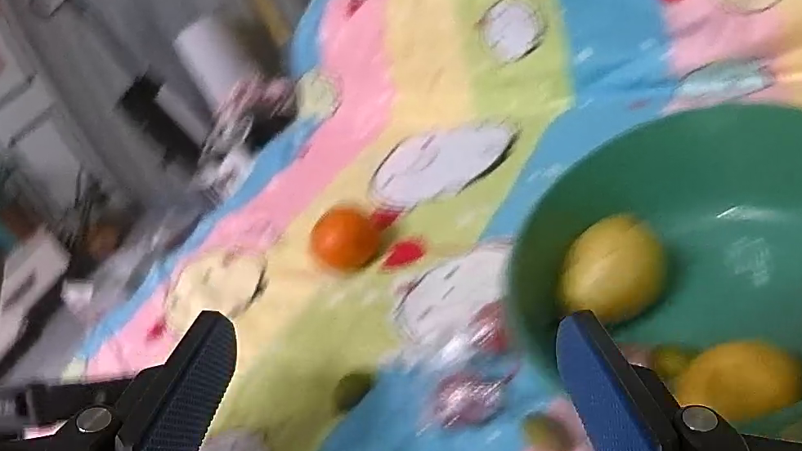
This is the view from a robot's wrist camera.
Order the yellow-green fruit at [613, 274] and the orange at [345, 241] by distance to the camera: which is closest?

Should be the yellow-green fruit.

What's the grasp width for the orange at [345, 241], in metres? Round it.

About 0.06 metres.

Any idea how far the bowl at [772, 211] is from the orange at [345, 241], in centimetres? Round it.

Around 33 centimetres.

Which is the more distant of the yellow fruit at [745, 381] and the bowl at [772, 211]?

The more distant is the bowl.

